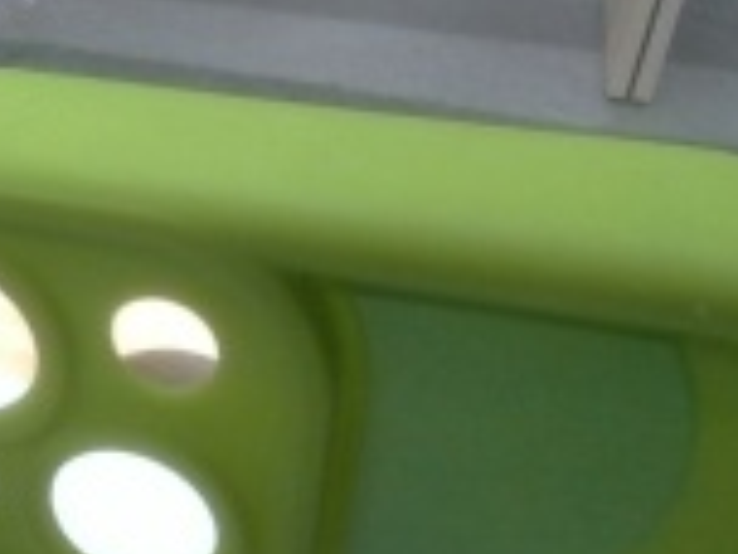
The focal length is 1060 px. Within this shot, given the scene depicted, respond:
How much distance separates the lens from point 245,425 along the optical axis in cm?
6.1

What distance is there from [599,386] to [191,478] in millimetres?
24

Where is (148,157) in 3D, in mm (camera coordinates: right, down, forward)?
(-12, -7, 58)

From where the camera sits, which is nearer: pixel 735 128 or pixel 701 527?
pixel 701 527

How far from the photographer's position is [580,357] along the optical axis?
6.0 cm

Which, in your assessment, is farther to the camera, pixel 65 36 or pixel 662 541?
pixel 65 36

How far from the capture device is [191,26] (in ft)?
5.439

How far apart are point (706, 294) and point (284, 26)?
1.691 metres

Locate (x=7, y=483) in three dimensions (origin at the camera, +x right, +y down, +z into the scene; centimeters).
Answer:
(-2.3, 1.3, 6.6)

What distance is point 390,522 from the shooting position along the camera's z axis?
0.214ft

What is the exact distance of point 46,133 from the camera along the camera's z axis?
0.193 feet

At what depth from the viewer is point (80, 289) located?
0.192 feet

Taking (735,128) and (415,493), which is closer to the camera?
(415,493)

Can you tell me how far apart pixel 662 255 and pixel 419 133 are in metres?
0.015

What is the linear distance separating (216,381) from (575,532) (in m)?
0.022

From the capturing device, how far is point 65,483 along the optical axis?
6.6 cm

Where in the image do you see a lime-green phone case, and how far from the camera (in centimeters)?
(390, 439), 6.3 centimeters

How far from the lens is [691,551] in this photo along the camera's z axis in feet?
0.213
